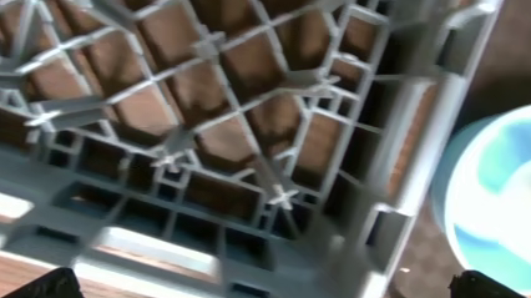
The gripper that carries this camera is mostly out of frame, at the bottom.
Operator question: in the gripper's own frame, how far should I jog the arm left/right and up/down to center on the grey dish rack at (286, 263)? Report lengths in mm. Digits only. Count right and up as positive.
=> 14, -89
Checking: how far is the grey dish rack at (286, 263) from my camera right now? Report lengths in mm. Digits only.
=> 233
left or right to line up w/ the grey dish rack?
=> right
